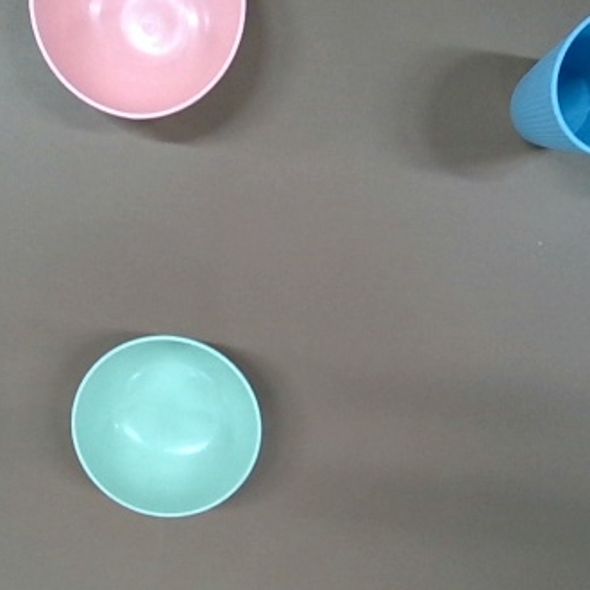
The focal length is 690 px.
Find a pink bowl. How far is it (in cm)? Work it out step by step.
Location: (138, 8)
Edge pixels: (33, 23), (242, 23)
Size in pixels = 242 - 33 = 209 px
Actual size ≈ 13.2 cm
Depth = focal length * actual size / size in pixels = 690 * 13.2 / 209 = 43.6 cm
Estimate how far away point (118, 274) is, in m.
0.52
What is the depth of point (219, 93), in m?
0.49
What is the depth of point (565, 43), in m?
0.38
